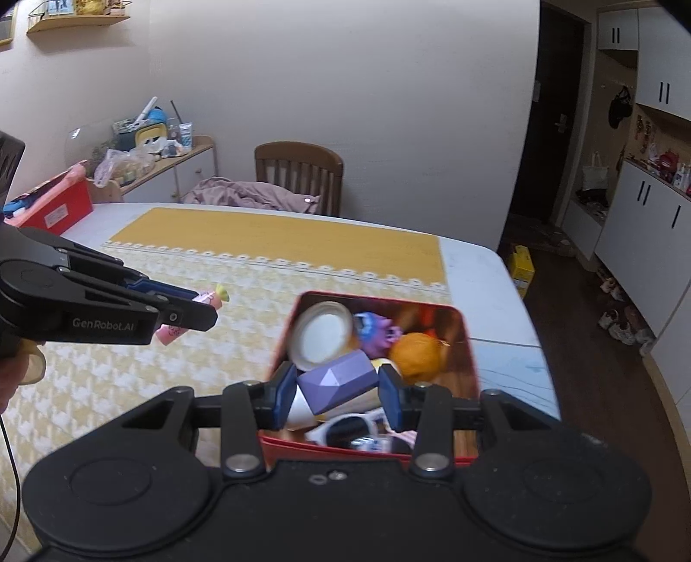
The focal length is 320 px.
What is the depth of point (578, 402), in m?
1.100
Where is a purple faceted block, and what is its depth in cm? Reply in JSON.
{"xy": [341, 381], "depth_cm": 13.8}
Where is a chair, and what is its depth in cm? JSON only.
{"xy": [300, 173], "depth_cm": 120.9}
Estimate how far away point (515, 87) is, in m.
0.887
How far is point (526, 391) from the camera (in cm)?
32.2
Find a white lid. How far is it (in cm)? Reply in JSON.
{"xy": [322, 337], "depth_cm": 31.7}
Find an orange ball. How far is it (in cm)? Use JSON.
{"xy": [417, 355], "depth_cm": 29.2}
